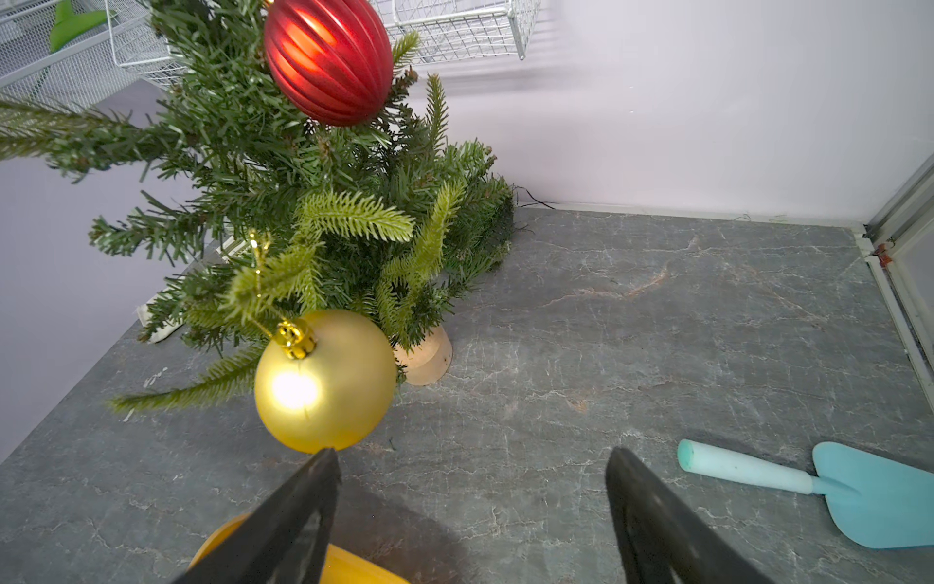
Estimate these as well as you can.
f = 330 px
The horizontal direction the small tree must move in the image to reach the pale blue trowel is right.
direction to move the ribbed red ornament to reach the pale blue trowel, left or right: right
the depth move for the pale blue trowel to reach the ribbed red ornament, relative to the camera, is closer
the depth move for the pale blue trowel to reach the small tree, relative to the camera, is closer
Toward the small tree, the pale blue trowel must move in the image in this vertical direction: up.
